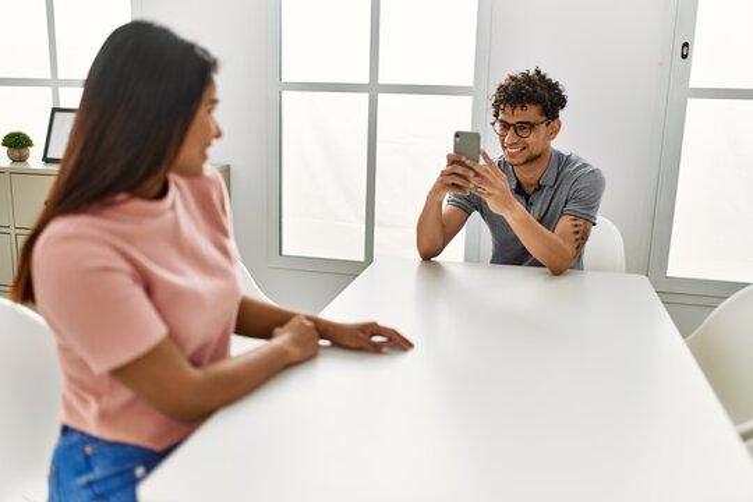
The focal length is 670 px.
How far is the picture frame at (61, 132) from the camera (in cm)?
330.3
